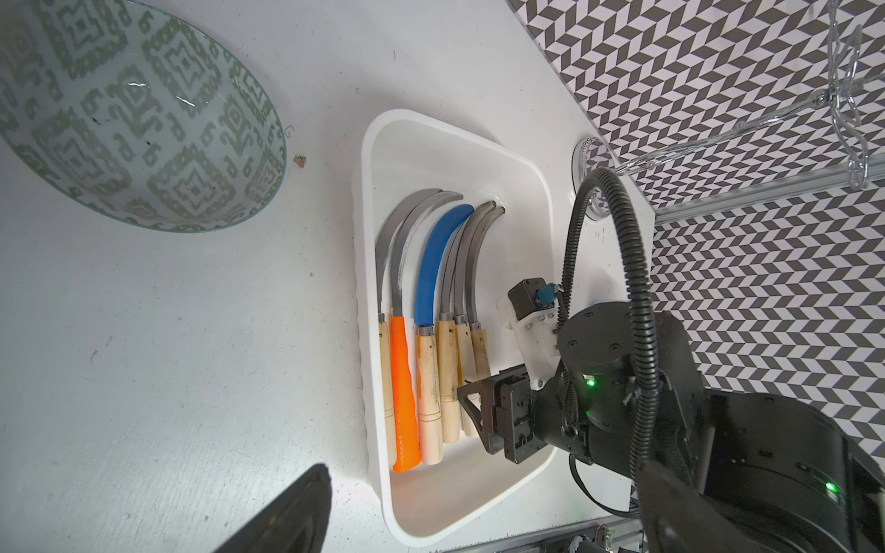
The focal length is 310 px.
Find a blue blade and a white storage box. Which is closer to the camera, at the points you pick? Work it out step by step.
Blue blade: at (439, 258), depth ≈ 37.1 cm
White storage box: at (430, 143), depth ≈ 30.3 cm
Compare the depths: 30.3 < 37.1
Closer to the camera: white storage box
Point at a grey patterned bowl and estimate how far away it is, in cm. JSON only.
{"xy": [120, 120], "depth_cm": 19.5}
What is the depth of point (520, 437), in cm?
26.8
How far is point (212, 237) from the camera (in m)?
0.24
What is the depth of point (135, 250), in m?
0.21
